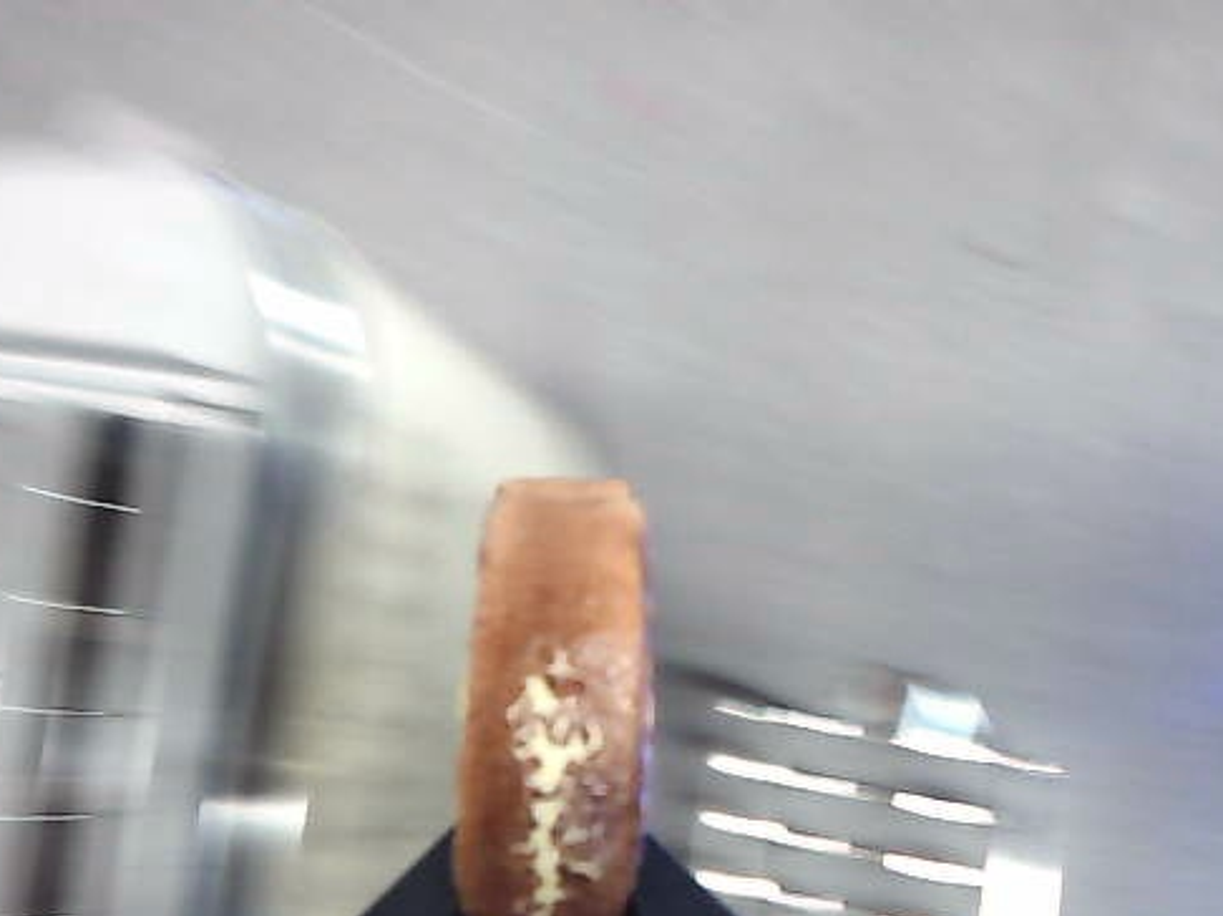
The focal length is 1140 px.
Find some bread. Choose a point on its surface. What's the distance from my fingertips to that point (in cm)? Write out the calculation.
Where the fingertips would meet: pixel (544, 836), depth ≈ 13.3 cm
Bread: pixel (557, 715), depth ≈ 9.8 cm
Ahead = object depth − fingertip depth = 9.8 − 13.3 = -3.5 cm
Right of the fingertips ≈ 0.1 cm
Down from the fingertips ≈ -1.7 cm
Total distance = √(ahead² + right² + down²) = √((-3.5)² + 0.1² + (-1.7)²) = 3.9 cm
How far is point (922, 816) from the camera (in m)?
0.354
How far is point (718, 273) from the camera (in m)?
0.390
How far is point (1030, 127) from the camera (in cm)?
35.7
